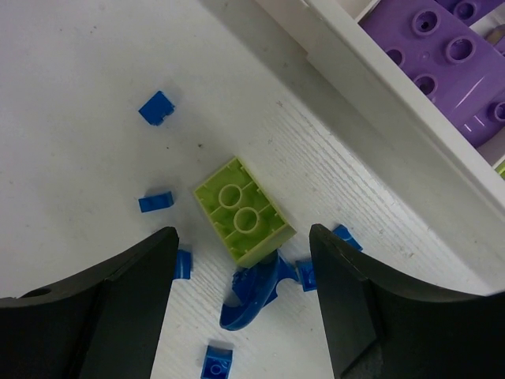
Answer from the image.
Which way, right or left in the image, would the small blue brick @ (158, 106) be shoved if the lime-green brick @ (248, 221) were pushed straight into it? Left.
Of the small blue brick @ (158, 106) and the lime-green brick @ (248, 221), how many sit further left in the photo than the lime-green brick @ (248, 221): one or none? One.
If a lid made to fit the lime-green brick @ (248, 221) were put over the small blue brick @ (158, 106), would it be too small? No.
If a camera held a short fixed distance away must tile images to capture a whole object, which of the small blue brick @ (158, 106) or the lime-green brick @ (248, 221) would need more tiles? The lime-green brick.
